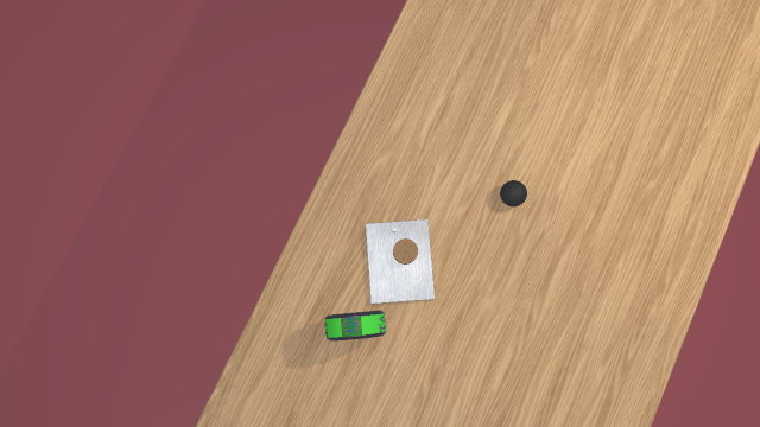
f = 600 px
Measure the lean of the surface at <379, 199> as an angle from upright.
90°
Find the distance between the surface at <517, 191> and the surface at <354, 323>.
12 in
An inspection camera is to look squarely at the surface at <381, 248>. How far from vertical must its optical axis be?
0°
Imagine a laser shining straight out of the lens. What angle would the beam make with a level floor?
81°
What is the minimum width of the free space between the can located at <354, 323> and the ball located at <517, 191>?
10 in
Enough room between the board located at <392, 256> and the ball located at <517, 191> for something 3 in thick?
yes
